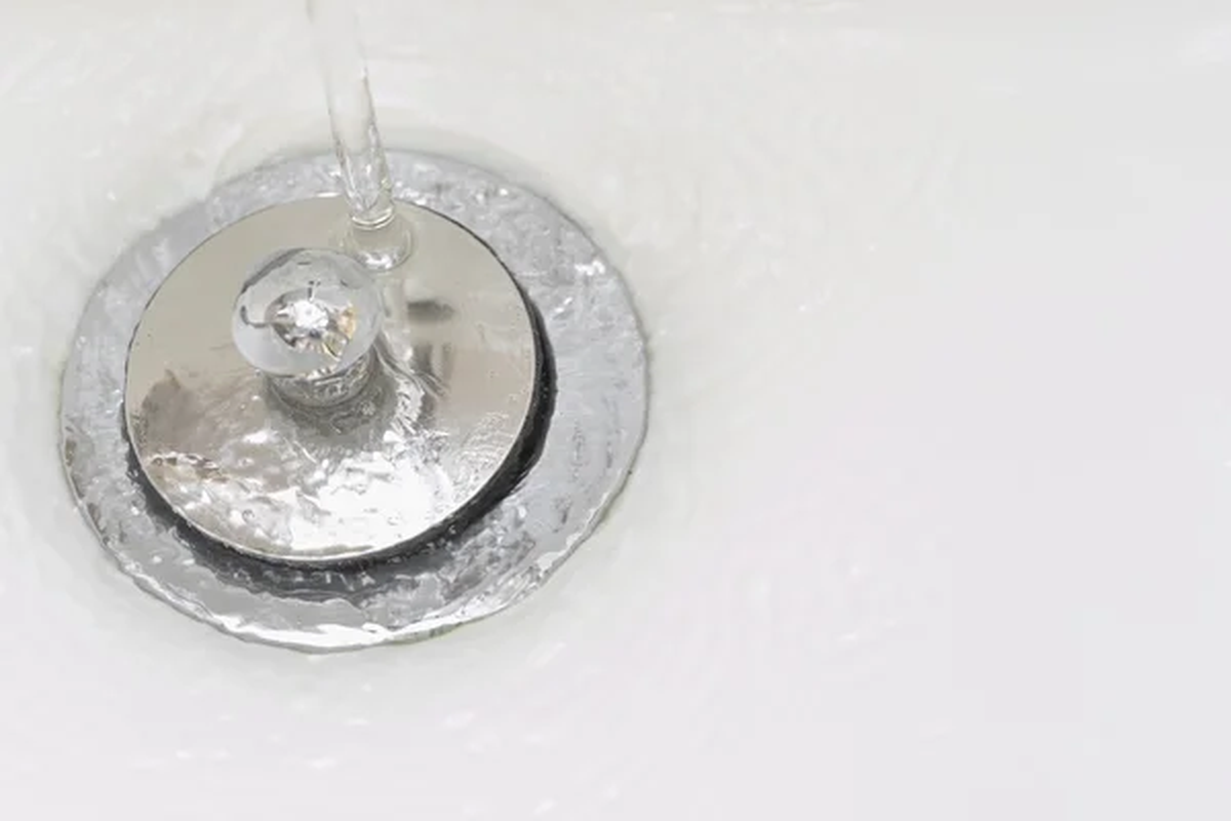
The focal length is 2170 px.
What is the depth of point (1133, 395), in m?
0.253
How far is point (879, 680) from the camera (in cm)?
24.3
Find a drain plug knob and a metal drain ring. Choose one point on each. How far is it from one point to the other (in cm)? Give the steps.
Drain plug knob: at (310, 325), depth ≈ 24.1 cm
Metal drain ring: at (456, 559), depth ≈ 25.4 cm
Gap in the image plane ≈ 3.1 cm
Depth gap = 25.4 - 24.1 = 1.3 cm
Straight-line distance = √(gap in the image plane² + depth gap²) = √(3.1² + 1.3²) = 3.4 cm
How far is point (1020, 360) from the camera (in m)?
0.256
